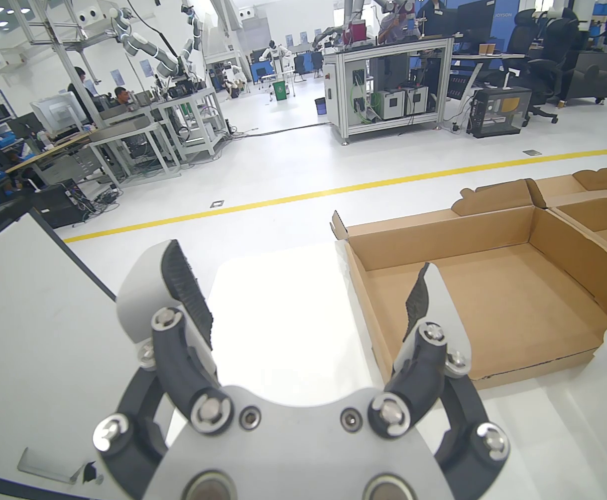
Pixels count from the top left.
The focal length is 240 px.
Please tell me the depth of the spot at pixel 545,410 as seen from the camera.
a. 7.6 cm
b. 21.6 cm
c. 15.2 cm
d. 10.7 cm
b
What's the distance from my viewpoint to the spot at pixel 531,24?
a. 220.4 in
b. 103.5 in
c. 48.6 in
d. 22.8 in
b
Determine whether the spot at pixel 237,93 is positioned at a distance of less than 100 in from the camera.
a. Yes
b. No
b
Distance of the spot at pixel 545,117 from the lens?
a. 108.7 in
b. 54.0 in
a
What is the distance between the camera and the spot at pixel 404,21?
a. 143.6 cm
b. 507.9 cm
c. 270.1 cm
c
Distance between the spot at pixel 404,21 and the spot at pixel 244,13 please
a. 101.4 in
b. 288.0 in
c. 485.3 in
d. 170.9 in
d
